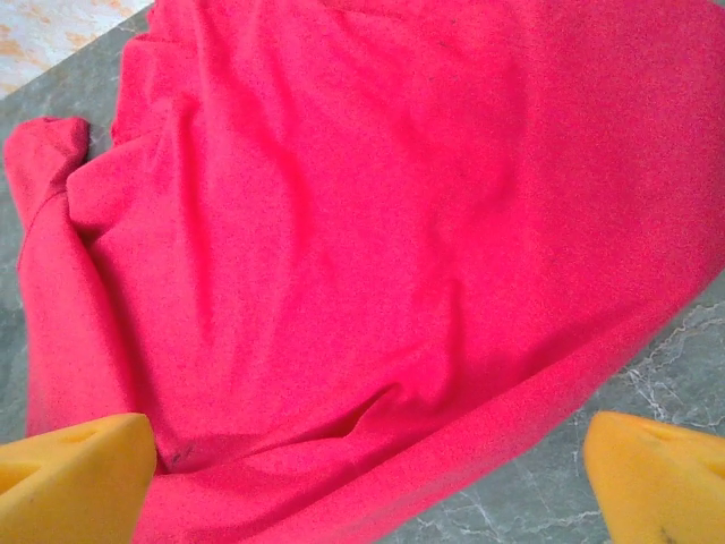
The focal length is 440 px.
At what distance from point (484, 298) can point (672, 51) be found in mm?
116

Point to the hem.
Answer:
[476, 419]

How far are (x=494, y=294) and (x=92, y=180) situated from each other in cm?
29.3

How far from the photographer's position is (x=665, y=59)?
165 millimetres

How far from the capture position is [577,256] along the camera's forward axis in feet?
0.56

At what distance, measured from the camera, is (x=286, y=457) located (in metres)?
0.21

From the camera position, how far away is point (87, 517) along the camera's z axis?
0.07 m

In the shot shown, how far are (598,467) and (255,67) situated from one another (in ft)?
0.86

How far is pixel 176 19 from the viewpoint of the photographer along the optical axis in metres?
0.30

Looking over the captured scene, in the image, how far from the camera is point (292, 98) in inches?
9.83

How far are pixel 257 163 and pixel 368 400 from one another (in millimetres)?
143

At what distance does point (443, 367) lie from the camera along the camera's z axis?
0.619 feet

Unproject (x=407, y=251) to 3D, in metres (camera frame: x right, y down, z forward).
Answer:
(0.019, -0.008, 0.208)

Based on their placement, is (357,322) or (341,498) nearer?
(341,498)

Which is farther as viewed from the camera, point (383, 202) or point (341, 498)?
point (383, 202)

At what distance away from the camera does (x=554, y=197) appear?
17.7 centimetres

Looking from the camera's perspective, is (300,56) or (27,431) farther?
(27,431)

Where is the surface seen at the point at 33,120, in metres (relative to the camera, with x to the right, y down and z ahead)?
(-0.294, -0.130, 0.387)
